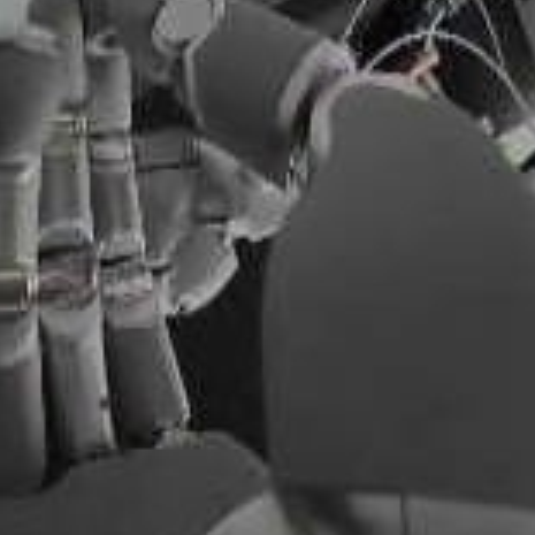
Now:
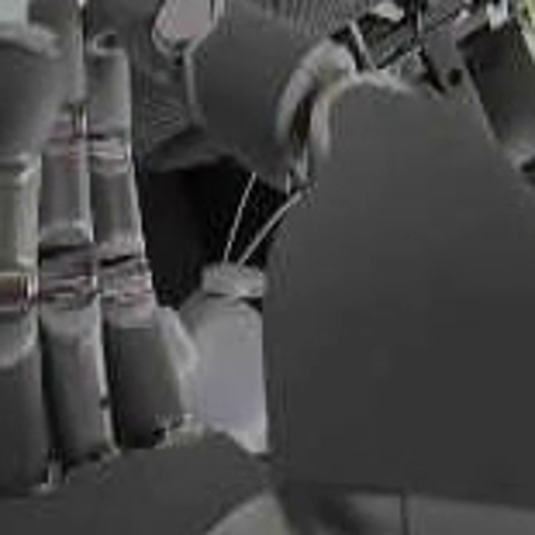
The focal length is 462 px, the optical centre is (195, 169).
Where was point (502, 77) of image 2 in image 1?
out of view
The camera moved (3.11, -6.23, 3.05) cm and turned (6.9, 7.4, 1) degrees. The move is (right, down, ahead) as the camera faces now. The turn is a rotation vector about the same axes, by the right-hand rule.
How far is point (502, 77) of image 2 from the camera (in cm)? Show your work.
Same point in image 1: out of view, so can't triangulate
Depth by eye ≈ 109.0 cm
